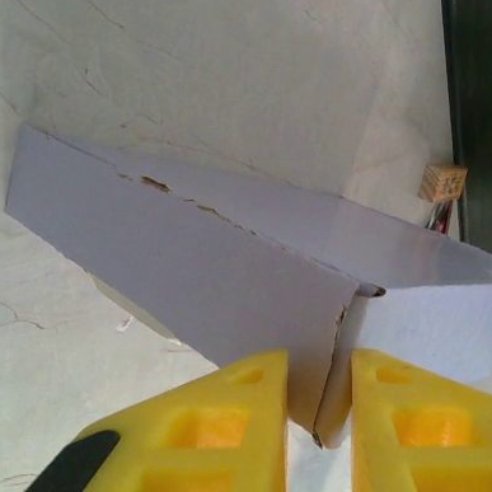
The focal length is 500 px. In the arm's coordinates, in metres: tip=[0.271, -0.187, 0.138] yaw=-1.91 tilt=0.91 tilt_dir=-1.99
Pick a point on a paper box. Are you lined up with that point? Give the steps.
Paper box: pixel (246, 263)
Spot straight below the gripper: (224, 319)
Offset right in the picture ≈ 0.007 m
Offset up in the picture ≈ 0.010 m
Picture right, in the arm's axes = (cos(yaw), sin(yaw)) = (cos(-1.91), sin(-1.91)) = (-0.333, -0.943)
Picture up, in the arm's axes = (-sin(yaw), cos(yaw)) = (0.943, -0.333)
Move = offset right × picture right + offset up × picture up = 0.007 × (-0.333, -0.943) + 0.010 × (0.943, -0.333) = (0.007, -0.010) m
Goal = tip + move = (0.271, -0.187) + (0.007, -0.010) = (0.278, -0.197) m
Distance to move = √(0.007² + (-0.010)²) = 0.012 m
Lined up (within 0.02 m)? 0.012 < 0.02, so yes
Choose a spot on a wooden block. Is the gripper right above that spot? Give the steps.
Wooden block: pixel (443, 181)
Spot straight below the gripper: (224, 319)
Offset right in the picture ≈ 0.302 m
Offset up in the picture ≈ -0.123 m (measured in the arm's xy plane; from this camera angle, the point appears above the landing spot)
Picture right, in the arm's axes = (cos(yaw), sin(yaw)) = (cos(-1.91), sin(-1.91)) = (-0.333, -0.943)
Picture up, in the arm's axes = (-sin(yaw), cos(yaw)) = (0.943, -0.333)
Move = offset right × picture right + offset up × picture up = 0.302 × (-0.333, -0.943) + (-0.123) × (0.943, -0.333) = (-0.217, -0.244) m
Goal = tip + move = (0.271, -0.187) + (-0.217, -0.244) = (0.054, -0.431) m
Distance to move = √((-0.217)² + (-0.244)²) = 0.327 m
Lined up (within 0.02 m)? 0.327 ≥ 0.02, so no
